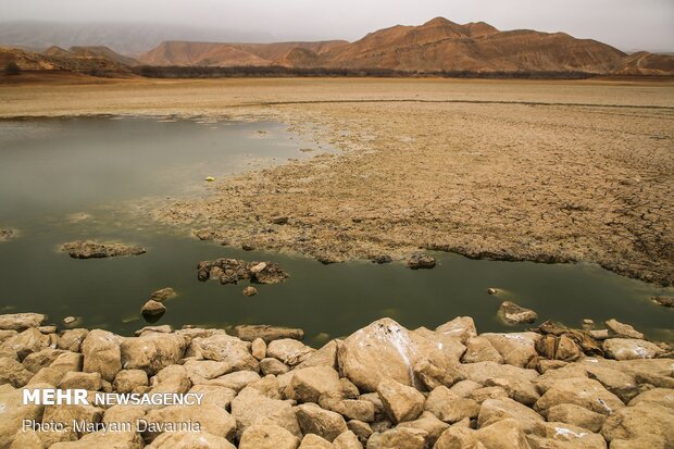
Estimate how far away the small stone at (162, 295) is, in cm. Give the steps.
Edge pixels: (150, 299), (175, 290)
True size ≈ 36.3 cm
Size in the image = √((175 - 150)² + (299 - 290)²) = 27 px
Focal length ≈ 430 px
Distance from the camera = focal length · true size / size in the image = 430 · 36.3 / 27 = 578.1 cm
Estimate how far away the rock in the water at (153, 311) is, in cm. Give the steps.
Edge pixels: (140, 311), (166, 311)
True size ≈ 32.8 cm
Size in the image = 166 - 140 = 26 px
Distance from the camera = focal length · true size / size in the image = 430 · 32.8 / 26 = 542.5 cm
